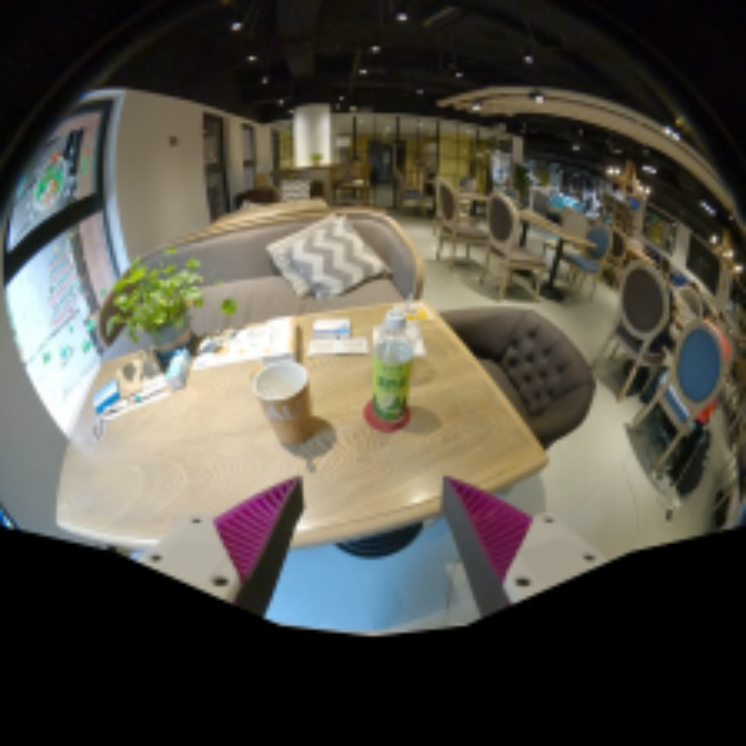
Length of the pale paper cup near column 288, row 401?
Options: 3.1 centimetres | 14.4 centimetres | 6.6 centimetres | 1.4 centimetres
14.4 centimetres
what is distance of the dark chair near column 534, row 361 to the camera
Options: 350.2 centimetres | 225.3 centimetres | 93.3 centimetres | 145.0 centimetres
93.3 centimetres
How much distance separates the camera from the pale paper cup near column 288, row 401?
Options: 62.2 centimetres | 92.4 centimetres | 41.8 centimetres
41.8 centimetres
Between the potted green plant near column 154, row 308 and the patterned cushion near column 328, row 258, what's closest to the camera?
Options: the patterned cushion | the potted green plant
the potted green plant
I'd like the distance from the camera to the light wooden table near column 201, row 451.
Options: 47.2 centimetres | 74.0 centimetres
47.2 centimetres
